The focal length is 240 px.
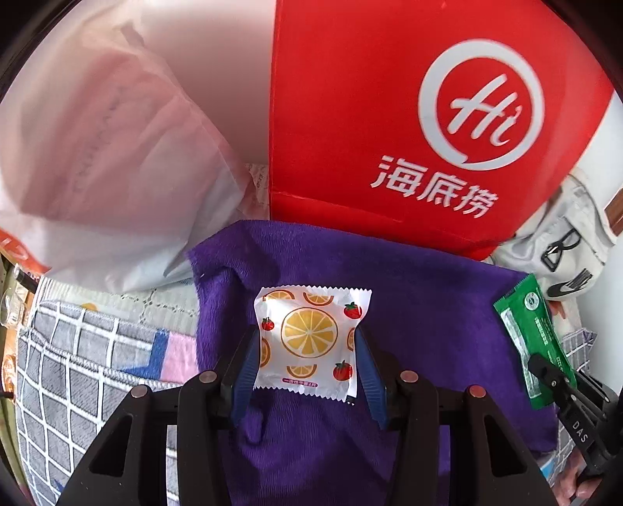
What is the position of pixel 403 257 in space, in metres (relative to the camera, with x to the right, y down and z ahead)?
(0.074, -0.010, 0.176)

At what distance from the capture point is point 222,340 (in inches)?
5.04

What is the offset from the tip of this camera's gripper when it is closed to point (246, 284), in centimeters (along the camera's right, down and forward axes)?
(-4.0, -2.6, 2.4)

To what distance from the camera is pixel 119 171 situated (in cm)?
7.4

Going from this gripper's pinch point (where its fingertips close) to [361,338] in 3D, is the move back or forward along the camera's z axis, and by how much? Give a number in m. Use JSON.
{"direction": "back", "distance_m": 0.029}

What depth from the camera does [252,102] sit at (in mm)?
174

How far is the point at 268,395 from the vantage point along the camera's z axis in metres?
0.14

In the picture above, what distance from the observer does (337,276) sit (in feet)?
0.59

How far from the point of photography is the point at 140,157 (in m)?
0.08

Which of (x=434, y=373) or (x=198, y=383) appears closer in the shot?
(x=198, y=383)

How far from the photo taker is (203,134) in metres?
0.11

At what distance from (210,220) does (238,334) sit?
0.256ft

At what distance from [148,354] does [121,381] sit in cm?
3.6

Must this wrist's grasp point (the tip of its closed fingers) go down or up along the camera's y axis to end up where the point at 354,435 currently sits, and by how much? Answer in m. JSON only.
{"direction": "down", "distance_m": 0.073}

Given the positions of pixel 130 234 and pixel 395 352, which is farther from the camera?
pixel 395 352

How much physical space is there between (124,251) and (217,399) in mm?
99

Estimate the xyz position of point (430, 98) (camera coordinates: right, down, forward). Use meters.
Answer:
(0.060, -0.084, 0.083)

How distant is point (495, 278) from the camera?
0.616 feet

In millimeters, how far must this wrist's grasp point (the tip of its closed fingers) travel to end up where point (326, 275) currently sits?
59

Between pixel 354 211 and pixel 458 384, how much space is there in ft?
0.56

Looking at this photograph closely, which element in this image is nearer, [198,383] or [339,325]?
[198,383]

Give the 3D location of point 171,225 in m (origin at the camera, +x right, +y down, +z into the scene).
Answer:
(-0.080, -0.026, 0.122)

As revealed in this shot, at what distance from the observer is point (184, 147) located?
0.10 m

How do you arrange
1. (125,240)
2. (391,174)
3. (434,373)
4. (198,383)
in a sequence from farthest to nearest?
(434,373)
(391,174)
(125,240)
(198,383)

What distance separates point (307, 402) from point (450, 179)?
6.66 inches

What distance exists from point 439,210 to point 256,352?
5.95 inches

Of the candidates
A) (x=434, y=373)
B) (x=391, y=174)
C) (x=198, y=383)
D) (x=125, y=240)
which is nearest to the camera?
(x=198, y=383)
